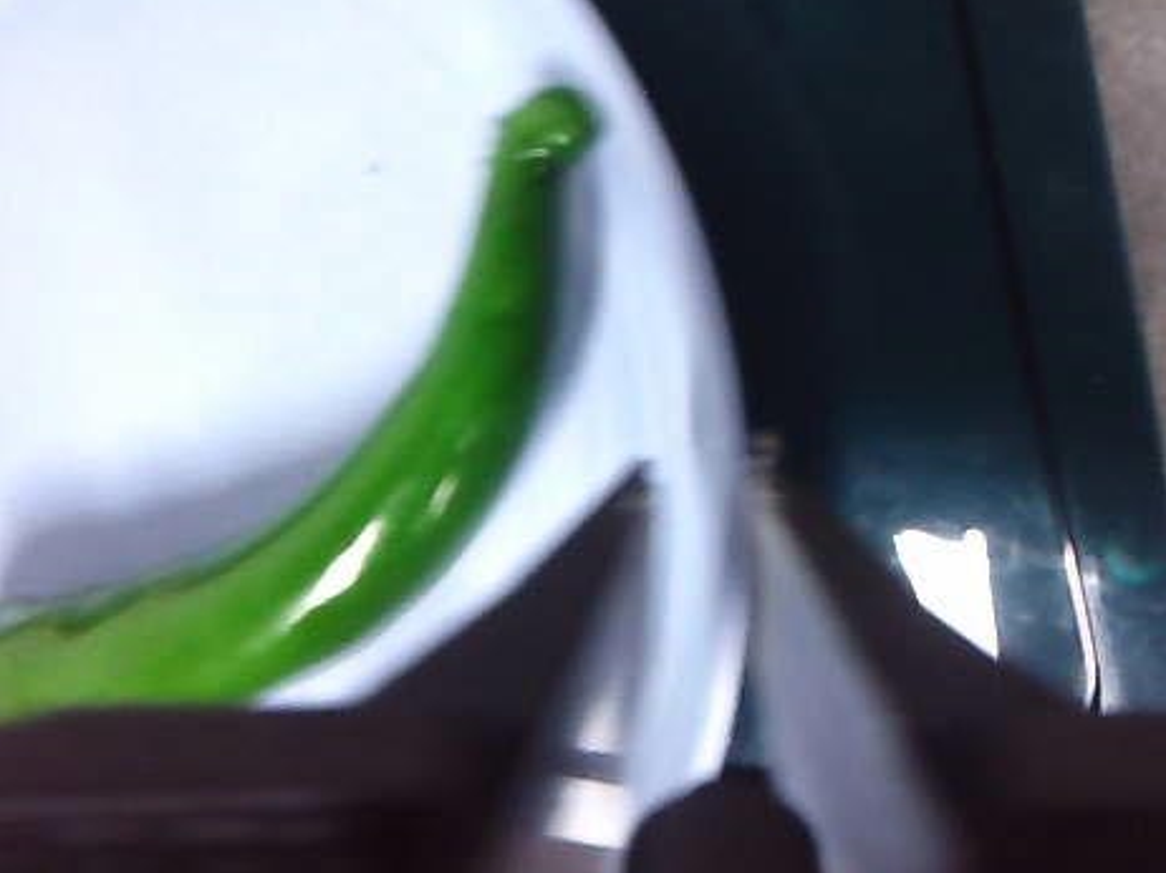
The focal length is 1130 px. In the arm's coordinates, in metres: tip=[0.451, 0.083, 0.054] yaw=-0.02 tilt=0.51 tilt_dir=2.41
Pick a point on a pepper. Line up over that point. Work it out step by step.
Pepper: pixel (422, 462)
Spot straight below the gripper: (741, 522)
Error right in the image ≈ -0.041 m
Error up in the image ≈ 0.004 m
Image right, in the arm's axes = (cos(yaw), sin(yaw)) = (cos(-0.02), sin(-0.02)) = (1.000, -0.020)
Image up, in the arm's axes = (-sin(yaw), cos(yaw)) = (0.020, 1.000)
Move = error right · image right + error up · image up = -0.041 · (1.000, -0.020) + 0.004 · (0.020, 1.000) = (-0.041, 0.005) m
Goal = tip + move = (0.451, 0.083) + (-0.041, 0.005) = (0.410, 0.088) m
Distance to move = √((-0.041)² + 0.005²) = 0.041 m
Lined up to begin with (within 0.02 m)? 0.041 ≥ 0.02, so no
